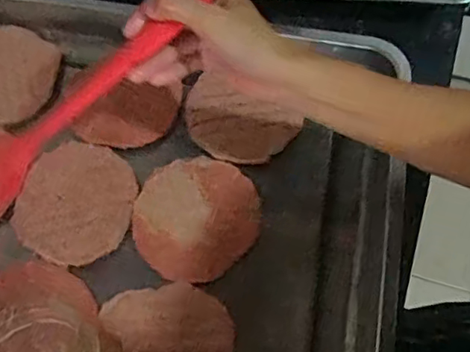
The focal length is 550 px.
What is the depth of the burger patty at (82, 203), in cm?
50.8
